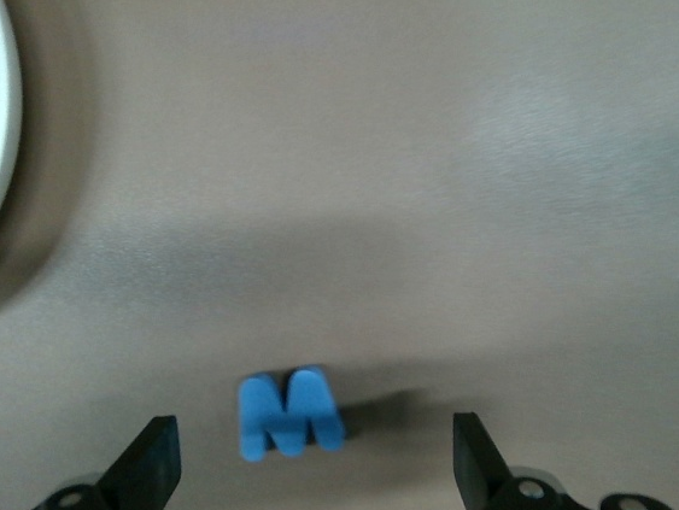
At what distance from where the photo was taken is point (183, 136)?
17.9cm

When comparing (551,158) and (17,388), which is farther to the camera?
(17,388)

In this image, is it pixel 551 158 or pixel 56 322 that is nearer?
pixel 551 158

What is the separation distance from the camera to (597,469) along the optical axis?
171 millimetres

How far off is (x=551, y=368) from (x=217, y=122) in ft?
0.51

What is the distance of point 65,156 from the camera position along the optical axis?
0.601ft

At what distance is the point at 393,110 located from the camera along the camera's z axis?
0.17m

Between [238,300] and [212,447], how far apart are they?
0.06 meters

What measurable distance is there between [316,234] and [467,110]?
0.07 m

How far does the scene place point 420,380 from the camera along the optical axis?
176 mm

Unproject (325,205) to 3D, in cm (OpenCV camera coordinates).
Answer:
(-0.5, -1.9, 17.5)

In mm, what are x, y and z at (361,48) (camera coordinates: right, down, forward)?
(8, -76, 171)

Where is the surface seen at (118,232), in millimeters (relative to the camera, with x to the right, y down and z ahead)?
(-86, -9, 183)

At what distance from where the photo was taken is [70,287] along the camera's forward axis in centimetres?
18.6

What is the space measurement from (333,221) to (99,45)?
0.11 metres

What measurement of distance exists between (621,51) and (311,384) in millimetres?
164

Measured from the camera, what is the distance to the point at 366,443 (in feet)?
0.59

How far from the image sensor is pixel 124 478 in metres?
0.12

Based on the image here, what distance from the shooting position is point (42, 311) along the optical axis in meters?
0.19

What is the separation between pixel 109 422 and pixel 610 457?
0.19m
